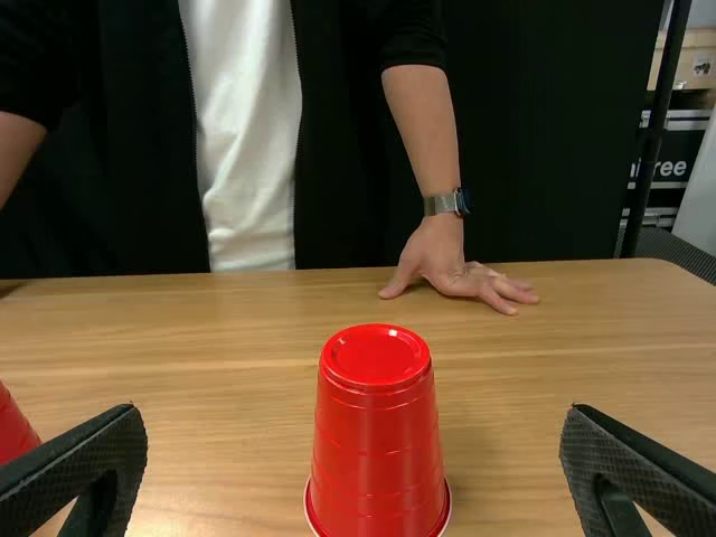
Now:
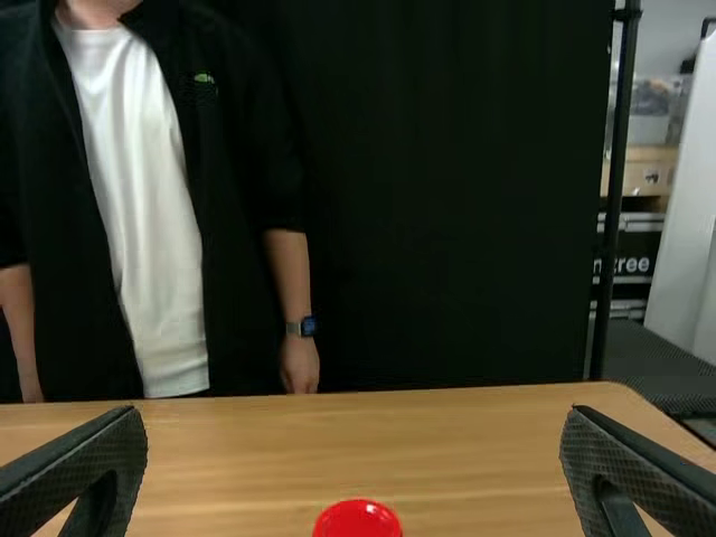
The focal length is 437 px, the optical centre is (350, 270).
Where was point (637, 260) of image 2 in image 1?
[673, 163]
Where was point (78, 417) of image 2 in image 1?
[78, 290]
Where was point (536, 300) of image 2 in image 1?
[569, 183]
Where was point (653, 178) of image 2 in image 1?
[704, 68]
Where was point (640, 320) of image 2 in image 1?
[668, 228]
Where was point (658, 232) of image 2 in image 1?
[701, 130]
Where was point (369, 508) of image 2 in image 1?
[393, 332]
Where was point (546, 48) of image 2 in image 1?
out of view
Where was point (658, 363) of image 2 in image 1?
[686, 267]
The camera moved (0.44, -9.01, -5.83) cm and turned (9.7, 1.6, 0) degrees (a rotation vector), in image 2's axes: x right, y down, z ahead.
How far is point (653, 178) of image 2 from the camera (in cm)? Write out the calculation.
In image 1: (704, 68)
Lens distortion: small
With the camera's turn undone = (704, 68) rotated by (-9.7, -1.6, 0) degrees = (664, 155)
Shift in y = 155 - 178 = -23 px
Pixels from centre = 155 - 270 = -115 px
Depth = (focal length * move down - pixels from centre * move ahead) / shift = (437 * (-9.01) - (-115) * (-5.83)) / (-23) = (-3937.37 - 670.45) / (-23) = -4607.82 / (-23) = 200.3 cm
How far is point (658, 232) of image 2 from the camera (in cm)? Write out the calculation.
In image 1: (701, 130)
Lens distortion: small
With the camera's turn undone = (701, 130) rotated by (-9.7, -1.6, 0) degrees = (669, 210)
Shift in y = 210 - 232 = -22 px
Pixels from centre = 210 - 270 = -60 px
Depth = (focal length * move down - pixels from centre * move ahead) / shift = (437 * (-9.01) - (-60) * (-5.83)) / (-22) = (-3937.37 - 349.8) / (-22) = -4287.17 / (-22) = 194.9 cm
